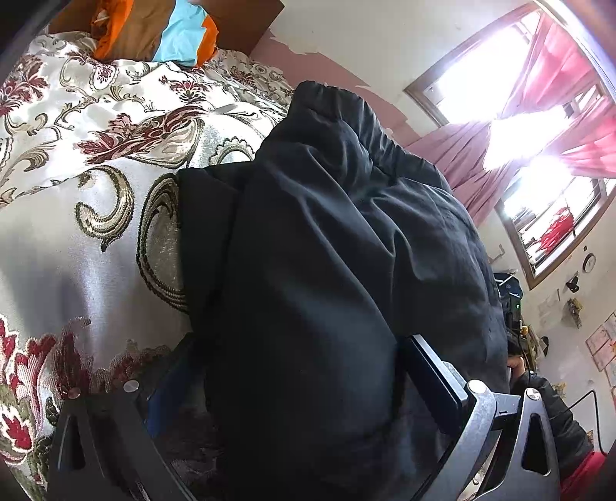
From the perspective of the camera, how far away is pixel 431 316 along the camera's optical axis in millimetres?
112

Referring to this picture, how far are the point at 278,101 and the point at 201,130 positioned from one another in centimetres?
83.9

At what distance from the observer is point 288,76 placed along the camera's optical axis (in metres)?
0.993

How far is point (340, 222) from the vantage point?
10.0cm

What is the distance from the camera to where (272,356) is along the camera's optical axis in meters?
0.076

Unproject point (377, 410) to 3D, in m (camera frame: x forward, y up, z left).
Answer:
(0.077, -0.055, -0.029)

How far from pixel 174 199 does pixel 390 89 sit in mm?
1333

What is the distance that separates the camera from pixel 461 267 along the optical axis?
12.3 centimetres

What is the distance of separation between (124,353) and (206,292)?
0.145ft

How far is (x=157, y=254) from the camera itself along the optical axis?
8.7 cm

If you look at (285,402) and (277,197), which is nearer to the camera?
(285,402)

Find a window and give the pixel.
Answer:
(501, 89)

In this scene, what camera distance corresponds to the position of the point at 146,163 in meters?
0.087

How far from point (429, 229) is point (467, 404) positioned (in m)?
0.103

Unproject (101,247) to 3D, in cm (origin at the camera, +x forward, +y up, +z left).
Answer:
(6.3, 0.8, 7.4)

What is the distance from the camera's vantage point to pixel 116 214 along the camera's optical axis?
7.0cm
